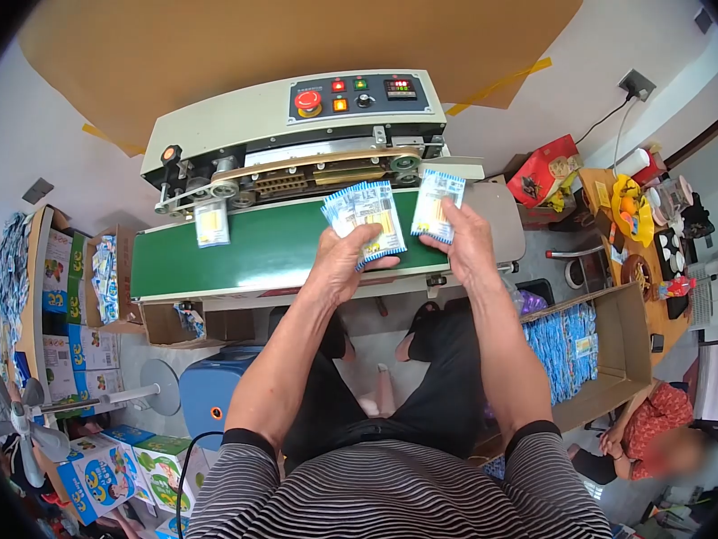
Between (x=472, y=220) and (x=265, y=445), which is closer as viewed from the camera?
(x=265, y=445)

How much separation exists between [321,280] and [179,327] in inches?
32.40

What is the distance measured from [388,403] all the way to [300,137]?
665 millimetres

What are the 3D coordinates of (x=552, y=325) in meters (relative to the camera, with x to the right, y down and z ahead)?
(0.577, 0.171, 0.666)

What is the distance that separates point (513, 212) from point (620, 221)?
536mm

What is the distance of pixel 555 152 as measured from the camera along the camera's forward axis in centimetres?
76.5

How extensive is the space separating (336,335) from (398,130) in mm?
669

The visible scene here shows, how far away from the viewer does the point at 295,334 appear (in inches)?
12.96

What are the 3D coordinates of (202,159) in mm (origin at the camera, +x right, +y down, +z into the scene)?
(-270, -185, 389)

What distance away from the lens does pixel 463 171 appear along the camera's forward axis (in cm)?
43.4

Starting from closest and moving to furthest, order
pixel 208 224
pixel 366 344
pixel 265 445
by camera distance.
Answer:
1. pixel 265 445
2. pixel 208 224
3. pixel 366 344

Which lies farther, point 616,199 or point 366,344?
point 366,344

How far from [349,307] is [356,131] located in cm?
127.1

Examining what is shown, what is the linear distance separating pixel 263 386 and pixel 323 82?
0.47 metres

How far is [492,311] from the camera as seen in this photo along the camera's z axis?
0.33m

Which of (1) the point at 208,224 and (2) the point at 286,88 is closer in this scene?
(2) the point at 286,88

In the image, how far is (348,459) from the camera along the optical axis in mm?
321

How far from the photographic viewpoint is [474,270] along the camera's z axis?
0.34 meters

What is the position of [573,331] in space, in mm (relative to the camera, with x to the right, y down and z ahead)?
(712, 213, 695)

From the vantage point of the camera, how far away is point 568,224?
1108mm

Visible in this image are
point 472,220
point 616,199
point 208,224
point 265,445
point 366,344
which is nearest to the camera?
point 265,445

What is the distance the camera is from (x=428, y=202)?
0.39m

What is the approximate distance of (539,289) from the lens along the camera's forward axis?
83.4cm
